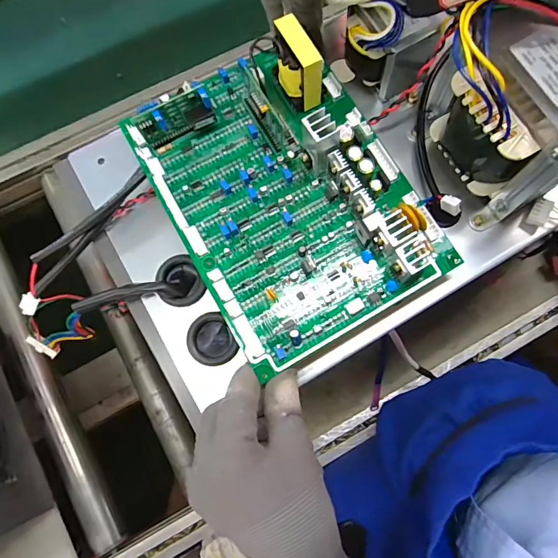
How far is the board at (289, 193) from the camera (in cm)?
29.1
